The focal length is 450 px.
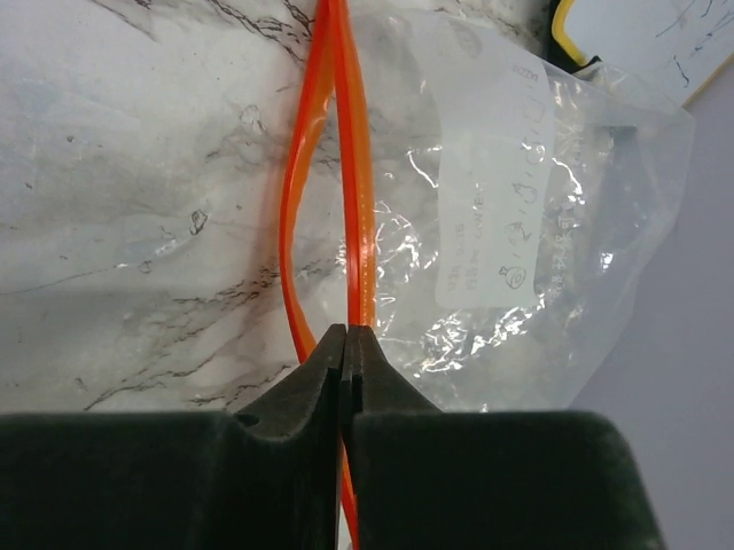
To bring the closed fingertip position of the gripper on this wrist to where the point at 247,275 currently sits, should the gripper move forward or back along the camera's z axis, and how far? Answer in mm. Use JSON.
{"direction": "forward", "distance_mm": 40}

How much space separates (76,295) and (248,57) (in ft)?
0.344

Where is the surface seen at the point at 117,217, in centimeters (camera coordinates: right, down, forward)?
(-8.4, -2.0, 14.9)

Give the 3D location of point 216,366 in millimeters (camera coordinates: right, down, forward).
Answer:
(-64, 37, 187)

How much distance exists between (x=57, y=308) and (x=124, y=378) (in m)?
0.035

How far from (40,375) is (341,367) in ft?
0.345

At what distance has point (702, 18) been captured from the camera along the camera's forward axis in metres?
0.375

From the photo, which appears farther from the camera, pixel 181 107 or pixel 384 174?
pixel 384 174

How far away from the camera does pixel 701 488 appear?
46.3 cm

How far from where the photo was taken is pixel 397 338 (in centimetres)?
26.8

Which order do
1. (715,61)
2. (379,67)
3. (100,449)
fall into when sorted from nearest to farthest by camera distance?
(100,449), (379,67), (715,61)

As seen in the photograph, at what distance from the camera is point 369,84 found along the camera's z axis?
218mm

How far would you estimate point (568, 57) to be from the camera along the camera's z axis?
1.043ft

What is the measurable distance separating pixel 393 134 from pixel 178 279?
0.434 feet

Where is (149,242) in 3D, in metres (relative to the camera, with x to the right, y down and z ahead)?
(-0.077, -0.012, 0.158)

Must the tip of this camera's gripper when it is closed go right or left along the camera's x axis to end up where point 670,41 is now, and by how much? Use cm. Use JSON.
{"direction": "right", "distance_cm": 25.9}

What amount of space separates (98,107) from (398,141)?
14.4 cm

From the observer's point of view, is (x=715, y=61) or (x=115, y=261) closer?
(x=115, y=261)

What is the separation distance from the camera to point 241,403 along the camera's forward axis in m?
0.201

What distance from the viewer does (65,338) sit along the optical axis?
145mm

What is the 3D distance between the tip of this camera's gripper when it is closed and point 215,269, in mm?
65

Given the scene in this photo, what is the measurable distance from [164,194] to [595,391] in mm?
527

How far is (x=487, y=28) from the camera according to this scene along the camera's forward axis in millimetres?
261

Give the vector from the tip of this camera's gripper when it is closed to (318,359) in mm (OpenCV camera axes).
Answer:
(-5, 2, -40)

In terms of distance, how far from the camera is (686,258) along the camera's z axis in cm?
48.0

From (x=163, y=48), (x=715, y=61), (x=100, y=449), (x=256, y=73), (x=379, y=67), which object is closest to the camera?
(x=100, y=449)

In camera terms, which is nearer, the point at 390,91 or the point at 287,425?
the point at 287,425
